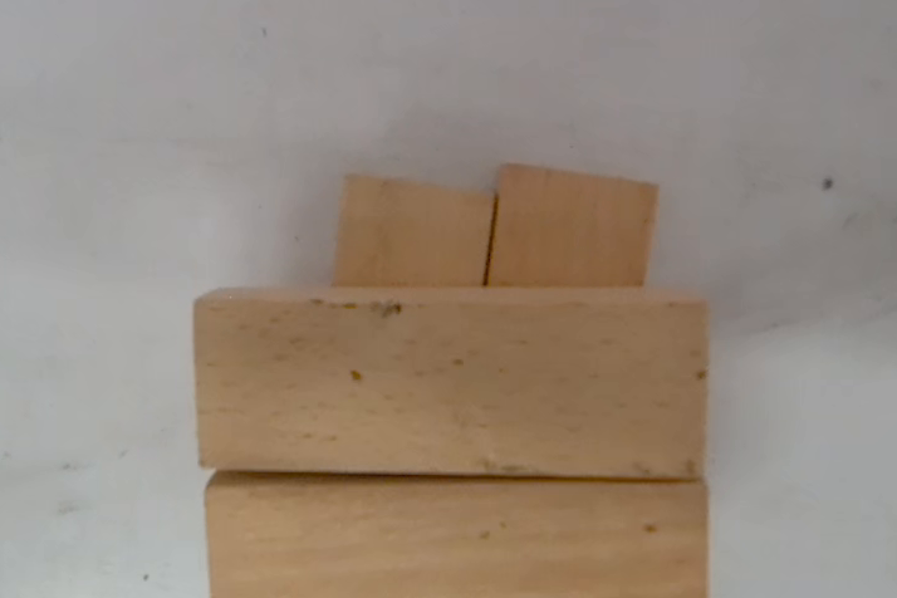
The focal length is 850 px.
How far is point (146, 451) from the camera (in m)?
0.160
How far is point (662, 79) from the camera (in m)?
0.142
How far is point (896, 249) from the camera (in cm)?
14.2
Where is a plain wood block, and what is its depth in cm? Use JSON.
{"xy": [573, 221], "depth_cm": 13.2}
